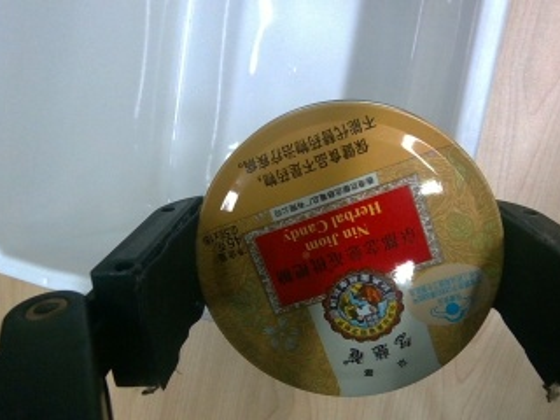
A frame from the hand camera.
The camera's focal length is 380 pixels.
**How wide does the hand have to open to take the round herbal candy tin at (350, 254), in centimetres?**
About 6.6 centimetres.

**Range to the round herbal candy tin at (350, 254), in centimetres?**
Close to 8.1 centimetres.

